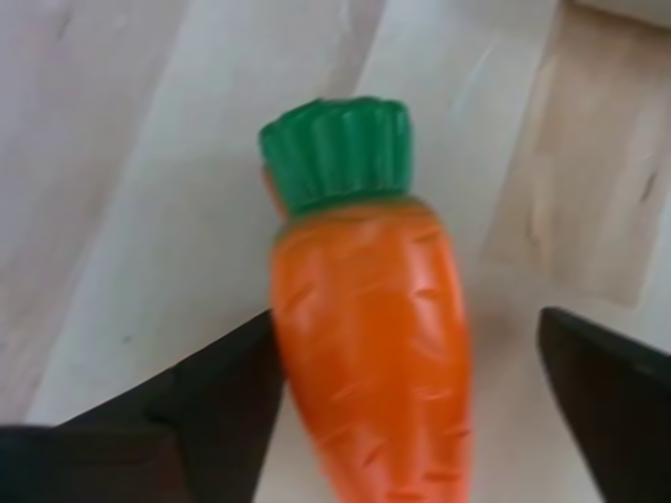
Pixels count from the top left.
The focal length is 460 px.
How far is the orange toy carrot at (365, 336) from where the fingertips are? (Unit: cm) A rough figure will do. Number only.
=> 4
